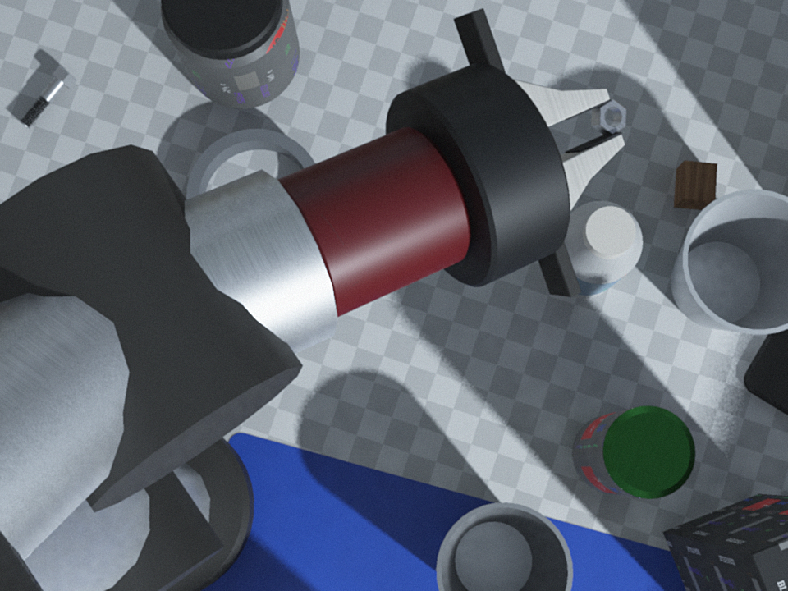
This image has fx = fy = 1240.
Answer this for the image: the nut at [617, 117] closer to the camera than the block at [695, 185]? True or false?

true

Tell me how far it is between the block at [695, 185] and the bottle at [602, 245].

12.9 cm

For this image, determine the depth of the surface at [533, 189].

46.7 cm

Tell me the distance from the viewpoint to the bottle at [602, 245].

74.3 cm

